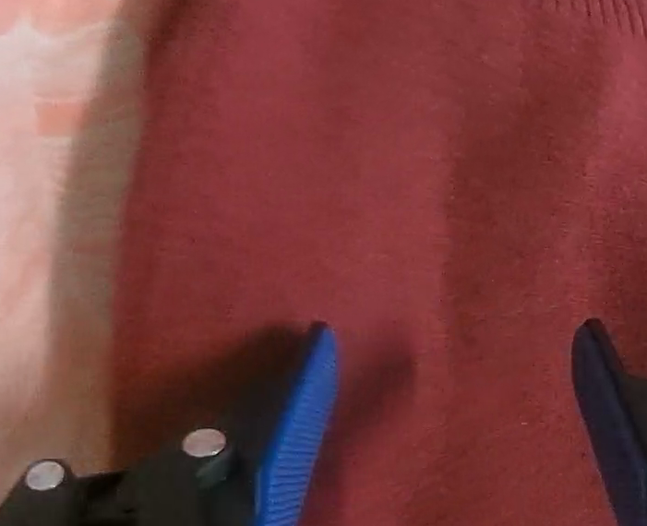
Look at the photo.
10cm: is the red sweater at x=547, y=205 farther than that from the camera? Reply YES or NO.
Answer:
YES
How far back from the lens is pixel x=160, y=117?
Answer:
The depth is 14.9cm.
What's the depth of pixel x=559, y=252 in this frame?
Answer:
Around 16.1cm.
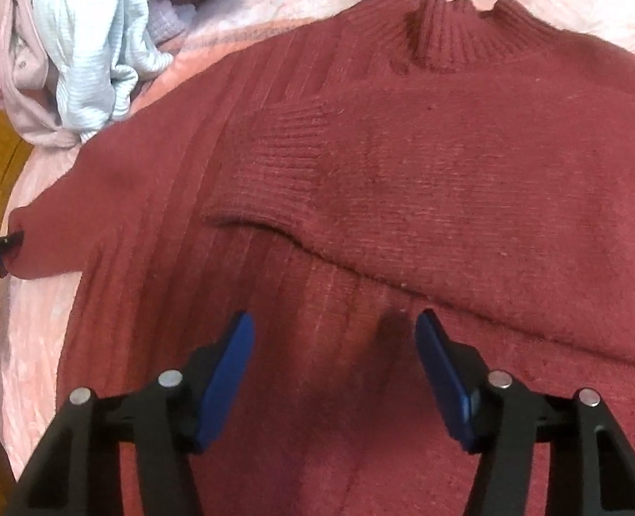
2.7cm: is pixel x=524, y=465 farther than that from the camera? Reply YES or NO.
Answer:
YES
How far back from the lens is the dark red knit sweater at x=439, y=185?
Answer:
The depth is 14.0cm.
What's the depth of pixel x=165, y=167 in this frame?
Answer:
Around 21.1cm.
